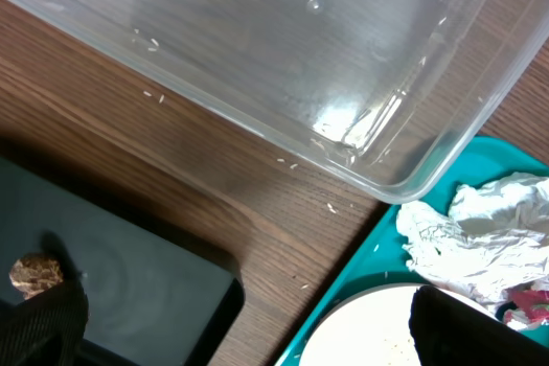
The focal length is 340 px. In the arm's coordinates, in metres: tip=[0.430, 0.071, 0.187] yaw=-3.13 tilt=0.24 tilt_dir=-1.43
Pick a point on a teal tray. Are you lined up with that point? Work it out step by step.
Teal tray: at (492, 158)
Where the gripper would land: (256, 169)
Error right in the image ≈ 0.185 m
Error up in the image ≈ 0.015 m
Image right, in the arm's axes = (cos(yaw), sin(yaw)) = (cos(-3.13), sin(-3.13)) = (-1.000, -0.012)
Image up, in the arm's axes = (-sin(yaw), cos(yaw)) = (0.012, -1.000)
Move = error right · image right + error up · image up = 0.185 · (-1.000, -0.012) + 0.015 · (0.012, -1.000) = (-0.185, -0.017) m
New position = tip + move = (0.430, 0.071) + (-0.185, -0.017) = (0.245, 0.054) m
Length of the move = √((-0.185)² + (-0.017)²) = 0.186 m
Lined up (within 0.02 m)? 0.186 ≥ 0.02, so no
